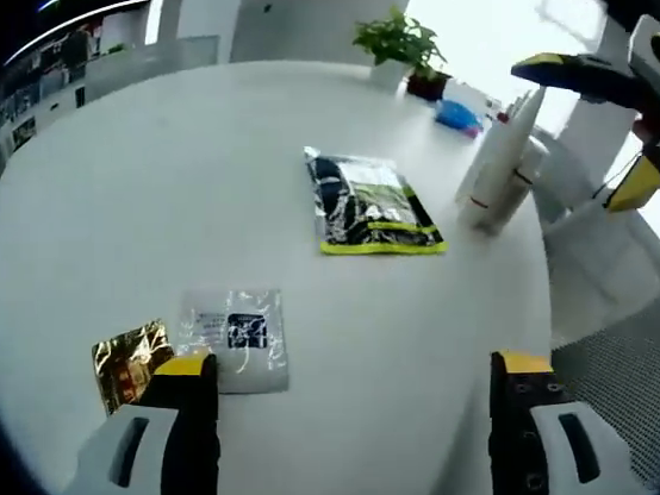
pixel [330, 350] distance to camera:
13.7 cm.
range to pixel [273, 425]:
10.1 cm.
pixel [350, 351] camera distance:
13.8 cm.
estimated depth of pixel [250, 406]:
10.6 cm.
